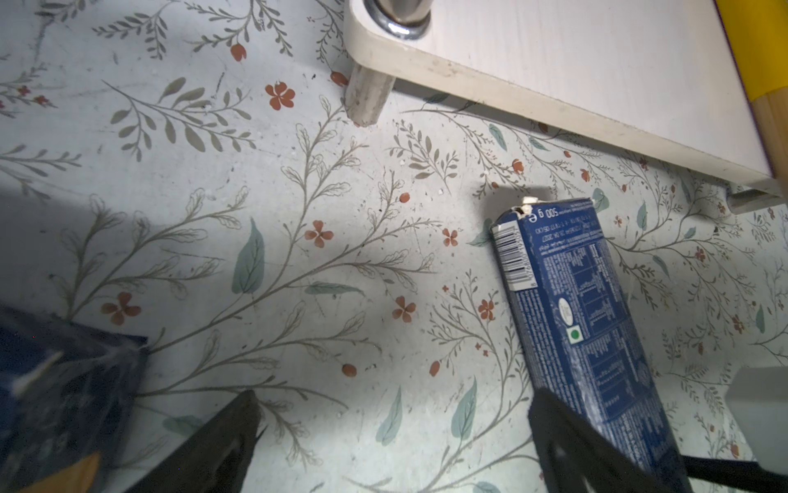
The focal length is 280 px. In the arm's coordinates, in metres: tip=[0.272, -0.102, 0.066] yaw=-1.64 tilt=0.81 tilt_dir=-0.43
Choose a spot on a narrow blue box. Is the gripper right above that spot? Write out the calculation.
Narrow blue box: pixel (587, 362)
Spot straight below the gripper: (358, 378)
Error right in the picture: about 0.120 m
Error up in the picture: about 0.006 m
Picture right, in the arm's axes = (cos(yaw), sin(yaw)) = (cos(-1.64), sin(-1.64)) = (-0.069, -0.998)
Picture up, in the arm's axes = (-sin(yaw), cos(yaw)) = (0.998, -0.069)
Move = error right * picture right + error up * picture up = 0.120 * (-0.069, -0.998) + 0.006 * (0.998, -0.069) = (-0.002, -0.120) m
Target = tip + move = (0.272, -0.102) + (-0.002, -0.120) = (0.270, -0.222) m
Distance to move = sqrt((-0.002)^2 + (-0.120)^2) = 0.120 m
Lined up (within 0.02 m)? 0.120 >= 0.02, so no
